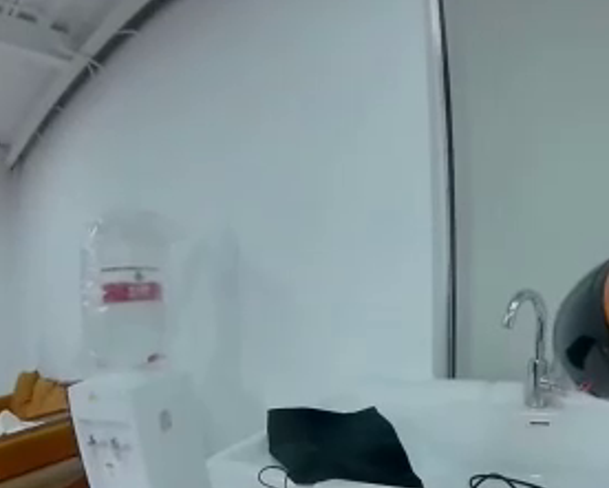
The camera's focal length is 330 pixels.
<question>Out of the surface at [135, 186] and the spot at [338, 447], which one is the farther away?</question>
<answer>the surface at [135, 186]</answer>
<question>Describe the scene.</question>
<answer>A white room has a water dispenser with a clear bottle standing against the wall on the left, near some orange-brown furniture. On the right is a white sink with a curved chrome faucet, with a dark, cloth-like item and thin black cords at the bottom of the view. A rounded black and orange object is partly visible at the right edge.</answer>
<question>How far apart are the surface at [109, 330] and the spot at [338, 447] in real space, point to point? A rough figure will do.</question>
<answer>about 83 cm</answer>
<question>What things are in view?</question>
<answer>A water dispenser with a large bottle, a white sink with a chrome faucet, a dark cloth-like item, black cords, a rounded black and orange object, and some orange-brown furniture.</answer>
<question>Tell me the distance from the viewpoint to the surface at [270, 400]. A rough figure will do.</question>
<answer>about 102 cm</answer>
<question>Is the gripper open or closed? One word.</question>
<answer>Unclear</answer>
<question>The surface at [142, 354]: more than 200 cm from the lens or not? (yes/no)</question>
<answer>no</answer>
